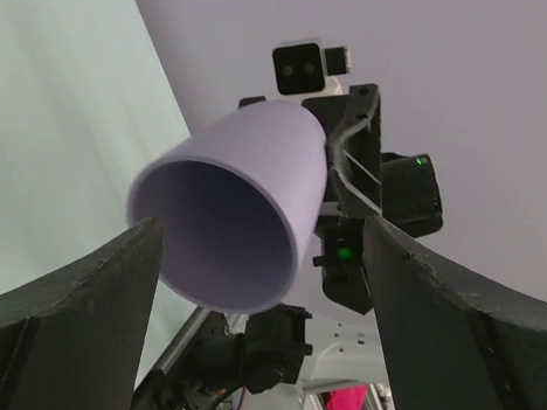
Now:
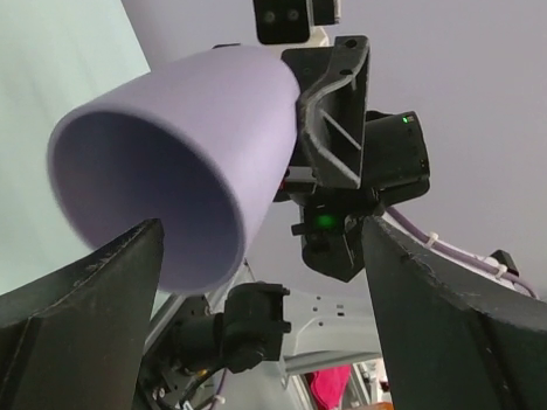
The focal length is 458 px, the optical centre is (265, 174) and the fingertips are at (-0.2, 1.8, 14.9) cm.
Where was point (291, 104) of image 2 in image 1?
[321, 146]
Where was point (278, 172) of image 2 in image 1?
[316, 204]
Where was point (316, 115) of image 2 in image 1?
[341, 155]
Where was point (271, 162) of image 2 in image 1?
[310, 196]
